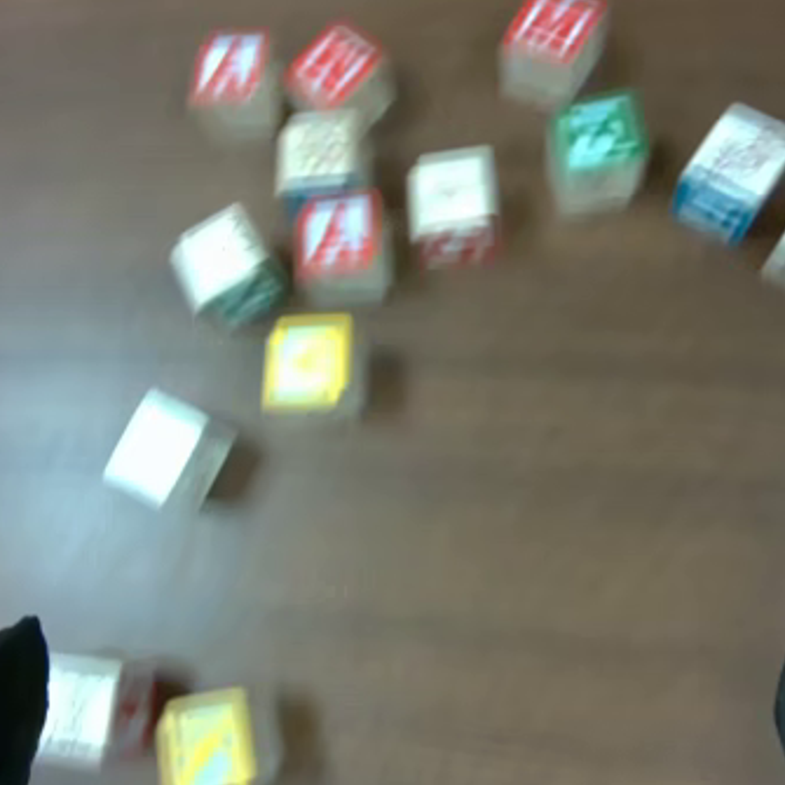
Q: Relative to the gripper, is the red marking at (556,19) positioned on the left or the right in this image?
A: right
Q: In the image, should the bee cube at (453,176) move up or down to reach the red marking at (556,19)?
A: up
Q: If the gripper wants to line up with the bee cube at (453,176), which way should it move laterally?
A: right
